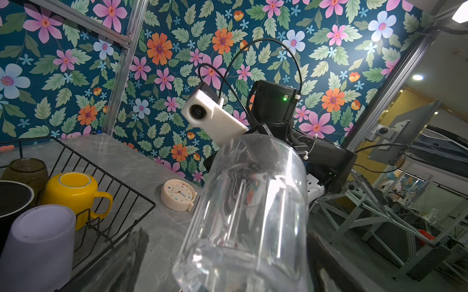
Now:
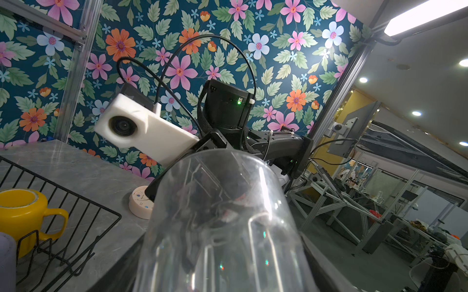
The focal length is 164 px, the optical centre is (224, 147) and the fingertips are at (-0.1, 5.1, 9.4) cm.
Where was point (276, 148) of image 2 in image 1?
[318, 150]
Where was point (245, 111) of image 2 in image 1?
[291, 106]
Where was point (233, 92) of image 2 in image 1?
[279, 90]
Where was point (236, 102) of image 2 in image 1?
[282, 99]
